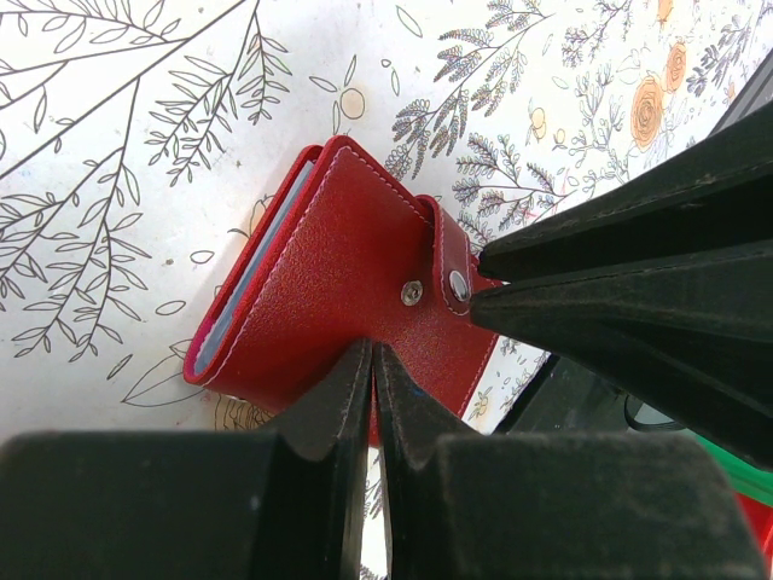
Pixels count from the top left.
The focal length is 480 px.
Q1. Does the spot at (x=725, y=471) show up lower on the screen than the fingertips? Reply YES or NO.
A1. YES

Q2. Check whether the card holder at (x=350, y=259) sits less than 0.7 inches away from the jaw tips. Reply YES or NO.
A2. NO

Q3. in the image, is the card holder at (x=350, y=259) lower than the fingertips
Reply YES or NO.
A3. NO

